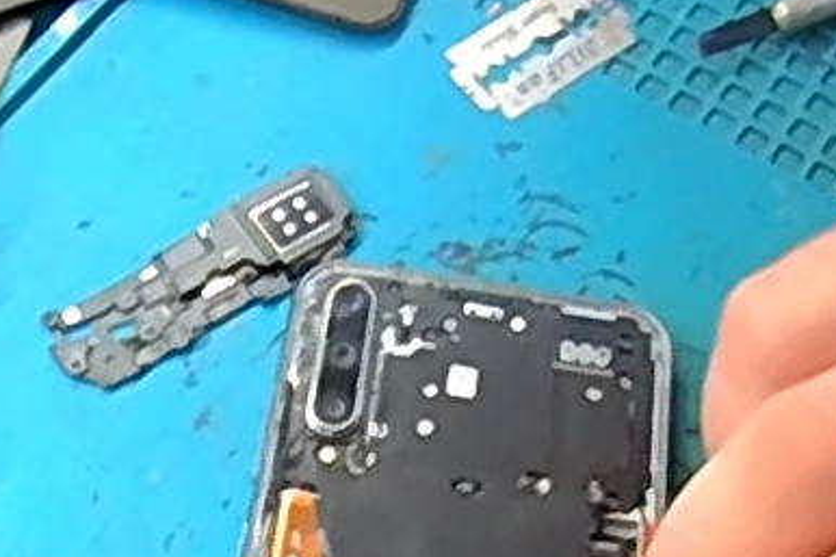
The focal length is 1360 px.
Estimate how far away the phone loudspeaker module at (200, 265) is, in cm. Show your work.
Edge pixels: (56, 363), (349, 201)
True span ≈ 6.6 cm
Span in pixels = √((349 - 56)² + (363 - 201)²) = 335 px
Depth = focal length · true span / span in pixels = 1360 · 6.6 / 335 = 26.8 cm
